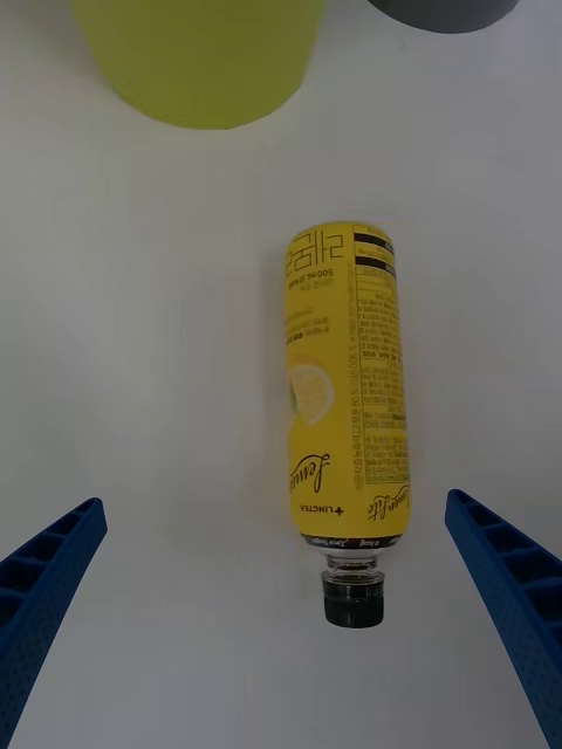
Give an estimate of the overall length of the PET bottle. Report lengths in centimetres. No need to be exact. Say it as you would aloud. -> Twenty centimetres
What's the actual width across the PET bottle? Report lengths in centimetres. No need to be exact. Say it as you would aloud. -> Six centimetres
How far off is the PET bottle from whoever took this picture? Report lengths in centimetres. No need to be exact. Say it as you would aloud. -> Twenty-three centimetres
